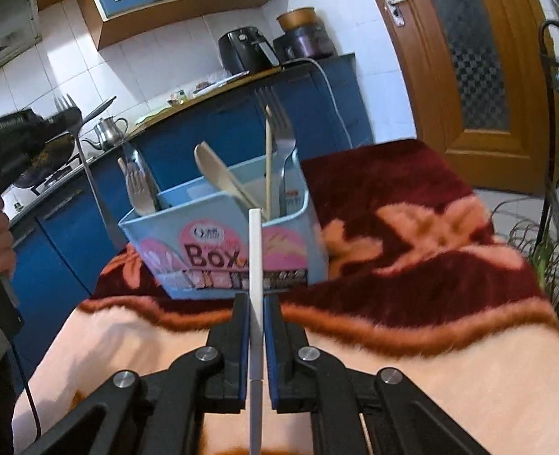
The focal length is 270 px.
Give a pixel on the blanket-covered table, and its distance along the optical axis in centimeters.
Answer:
(407, 323), 16.8 centimeters

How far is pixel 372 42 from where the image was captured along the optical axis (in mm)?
1135

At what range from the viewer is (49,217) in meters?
0.56

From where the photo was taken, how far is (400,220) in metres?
0.26

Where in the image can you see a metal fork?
(86, 157)

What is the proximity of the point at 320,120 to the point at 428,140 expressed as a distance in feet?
1.91

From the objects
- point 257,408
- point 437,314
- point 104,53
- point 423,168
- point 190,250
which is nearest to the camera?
point 257,408

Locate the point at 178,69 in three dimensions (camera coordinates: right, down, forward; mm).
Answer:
(-507, -833, 1169)

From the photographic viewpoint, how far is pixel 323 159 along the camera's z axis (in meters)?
0.49

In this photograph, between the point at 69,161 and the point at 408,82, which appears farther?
the point at 408,82

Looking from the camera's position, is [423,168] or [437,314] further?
[423,168]

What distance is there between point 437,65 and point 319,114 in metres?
0.65

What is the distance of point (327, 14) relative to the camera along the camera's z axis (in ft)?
3.84

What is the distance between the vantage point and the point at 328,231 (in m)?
0.30

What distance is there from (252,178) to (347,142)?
1233 millimetres

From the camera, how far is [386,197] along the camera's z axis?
1.020 feet

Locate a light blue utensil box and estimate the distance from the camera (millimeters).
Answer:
(227, 236), 220 millimeters

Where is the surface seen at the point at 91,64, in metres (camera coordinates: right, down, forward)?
(-0.868, -0.790, 0.875)

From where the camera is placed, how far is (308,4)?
1181 millimetres

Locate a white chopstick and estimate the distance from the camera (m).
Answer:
[255,253], 0.137 m

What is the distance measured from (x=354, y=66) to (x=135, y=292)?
1.54m
